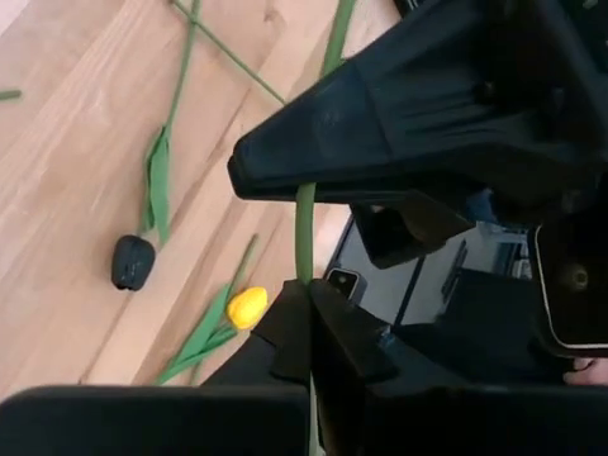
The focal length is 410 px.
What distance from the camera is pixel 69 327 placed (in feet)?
1.05

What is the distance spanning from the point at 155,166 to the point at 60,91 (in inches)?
3.74

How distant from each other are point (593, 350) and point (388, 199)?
0.259ft

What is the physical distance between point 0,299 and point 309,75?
40.3 cm

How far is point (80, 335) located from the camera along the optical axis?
1.072 ft

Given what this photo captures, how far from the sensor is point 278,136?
0.11 meters

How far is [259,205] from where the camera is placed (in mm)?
463

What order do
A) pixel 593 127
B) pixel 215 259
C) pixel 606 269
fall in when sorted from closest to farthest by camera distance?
pixel 593 127 → pixel 606 269 → pixel 215 259

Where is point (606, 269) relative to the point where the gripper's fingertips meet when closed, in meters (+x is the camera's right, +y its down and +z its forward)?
(0.092, -0.008, 0.024)

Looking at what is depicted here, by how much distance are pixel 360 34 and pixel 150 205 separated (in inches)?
15.46

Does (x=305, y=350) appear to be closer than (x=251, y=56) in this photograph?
Yes

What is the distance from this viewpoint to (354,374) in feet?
0.21

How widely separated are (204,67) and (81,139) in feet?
0.47

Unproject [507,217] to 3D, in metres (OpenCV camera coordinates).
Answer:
(0.056, -0.003, 0.119)

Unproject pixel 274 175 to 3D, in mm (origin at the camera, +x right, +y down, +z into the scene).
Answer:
(-8, -13, 105)

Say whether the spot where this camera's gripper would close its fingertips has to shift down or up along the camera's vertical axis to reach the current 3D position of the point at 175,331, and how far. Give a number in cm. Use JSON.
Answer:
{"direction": "down", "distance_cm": 8.2}

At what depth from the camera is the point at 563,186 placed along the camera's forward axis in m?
0.10

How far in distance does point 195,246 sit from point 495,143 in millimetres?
341

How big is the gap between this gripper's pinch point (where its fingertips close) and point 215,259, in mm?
328

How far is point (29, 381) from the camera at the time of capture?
0.983 ft

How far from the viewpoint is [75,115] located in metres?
0.31

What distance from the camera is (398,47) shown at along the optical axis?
0.11 meters

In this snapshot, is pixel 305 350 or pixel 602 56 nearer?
pixel 305 350

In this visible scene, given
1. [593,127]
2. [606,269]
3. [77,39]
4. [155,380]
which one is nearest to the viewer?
[593,127]

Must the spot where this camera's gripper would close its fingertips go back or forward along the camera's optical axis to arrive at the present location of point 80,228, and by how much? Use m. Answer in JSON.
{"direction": "forward", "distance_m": 0.211}

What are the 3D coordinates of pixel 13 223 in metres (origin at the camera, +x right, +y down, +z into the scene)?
(-0.215, -0.003, 0.284)

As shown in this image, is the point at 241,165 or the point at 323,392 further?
the point at 241,165
